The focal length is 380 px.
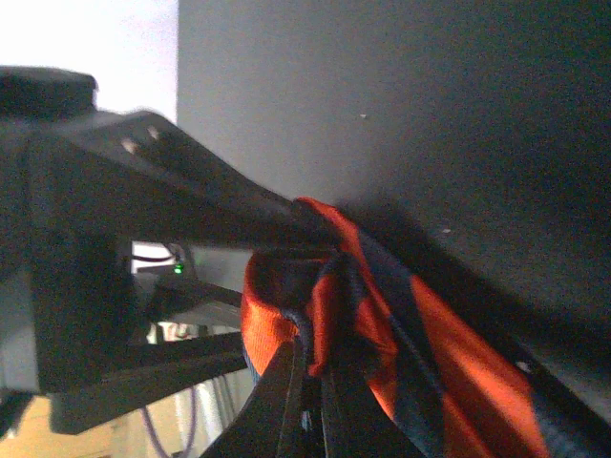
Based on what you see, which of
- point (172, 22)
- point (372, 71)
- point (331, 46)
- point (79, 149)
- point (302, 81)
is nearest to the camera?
point (79, 149)

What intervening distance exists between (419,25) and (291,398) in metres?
0.090

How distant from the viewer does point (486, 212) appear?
0.077 metres

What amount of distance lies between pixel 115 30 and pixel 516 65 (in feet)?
2.164

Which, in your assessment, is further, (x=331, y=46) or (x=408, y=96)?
(x=331, y=46)

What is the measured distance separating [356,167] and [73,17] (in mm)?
623

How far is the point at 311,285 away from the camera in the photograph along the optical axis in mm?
105

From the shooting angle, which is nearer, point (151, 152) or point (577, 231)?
point (577, 231)

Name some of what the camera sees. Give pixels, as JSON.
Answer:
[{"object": "tie", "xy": [382, 316]}]

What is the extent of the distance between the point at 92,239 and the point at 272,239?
0.049m

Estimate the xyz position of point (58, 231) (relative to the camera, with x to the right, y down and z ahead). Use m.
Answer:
(-0.057, 0.000, 0.087)

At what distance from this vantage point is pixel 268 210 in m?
0.110

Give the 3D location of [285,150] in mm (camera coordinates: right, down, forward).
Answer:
(-7, -38, 176)

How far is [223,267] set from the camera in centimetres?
32.0

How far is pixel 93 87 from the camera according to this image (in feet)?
0.381

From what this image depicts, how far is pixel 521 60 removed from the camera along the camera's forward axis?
68mm

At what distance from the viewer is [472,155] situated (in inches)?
3.12

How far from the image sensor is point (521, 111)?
68 mm
